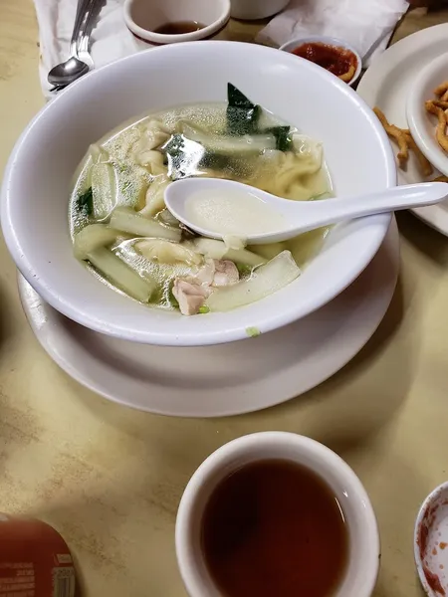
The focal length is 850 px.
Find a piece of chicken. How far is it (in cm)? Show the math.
Location: (203, 284)
Edges: (178, 302), (233, 263)
Size in pixels = sqrt((233 - 178)^2 + (302 - 263)^2) = 67 px
True size ≈ 3.8 cm
Distance = focal length * true size / size in pixels = 850 * 3.8 / 67 = 48.2 cm
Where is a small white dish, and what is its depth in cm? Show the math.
Location: (213, 364)
Edges: (64, 370), (377, 325)
Size in pixels = sqrt((377 - 64)^2 + (370 - 325)^2) = 316 px
True size ≈ 17.3 cm
Distance = focal length * true size / size in pixels = 850 * 17.3 / 316 = 46.5 cm
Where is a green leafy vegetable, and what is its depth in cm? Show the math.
Location: (241, 112)
Edges: (230, 83), (248, 133)
Size in pixels = sqrt((248 - 230)^2 + (133 - 83)^2) = 53 px
True size ≈ 3.4 cm
Distance = focal length * true size / size in pixels = 850 * 3.4 / 53 = 54.5 cm
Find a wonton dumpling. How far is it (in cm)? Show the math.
Location: (167, 252)
Edges: (135, 245), (202, 259)
Size in pixels = sqrt((202 - 135)^2 + (259 - 245)^2) = 68 px
True size ≈ 4.0 cm
Distance = focal length * true size / size in pixels = 850 * 4.0 / 68 = 50.0 cm
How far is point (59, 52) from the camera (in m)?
0.619
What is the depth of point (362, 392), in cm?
47.0
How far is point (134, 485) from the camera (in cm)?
45.5
